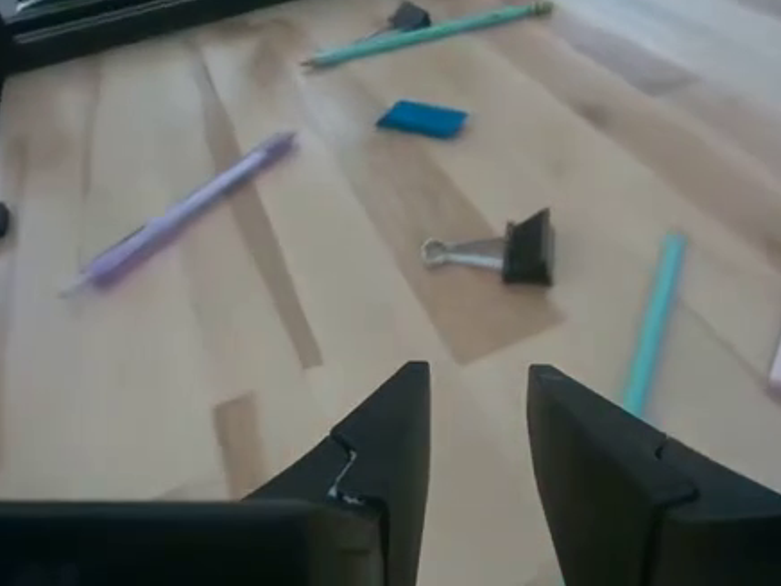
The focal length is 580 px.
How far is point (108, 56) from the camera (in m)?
0.45
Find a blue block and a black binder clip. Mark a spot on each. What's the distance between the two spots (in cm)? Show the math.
Blue block: pixel (432, 120), depth ≈ 32.1 cm
Black binder clip: pixel (516, 255), depth ≈ 24.0 cm
Offset across the image ≈ 8.6 cm
Depth offset = 32.1 - 24.0 = 8.1 cm
Distance = √(offset across the image² + depth offset²) = √(8.6² + 8.1²) = 11.8 cm
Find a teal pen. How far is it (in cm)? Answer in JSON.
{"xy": [396, 40], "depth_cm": 40.2}
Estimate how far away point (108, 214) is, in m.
0.30
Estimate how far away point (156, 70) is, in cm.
41.8
